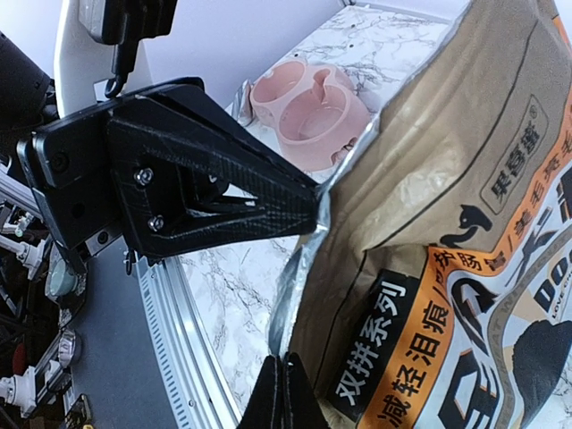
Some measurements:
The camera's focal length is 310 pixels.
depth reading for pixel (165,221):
12.1 centimetres
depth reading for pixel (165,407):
41.5 centimetres
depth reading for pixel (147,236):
12.1 centimetres
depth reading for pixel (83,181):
10.6 centimetres
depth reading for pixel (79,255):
11.6 centimetres
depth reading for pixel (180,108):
11.0 centimetres
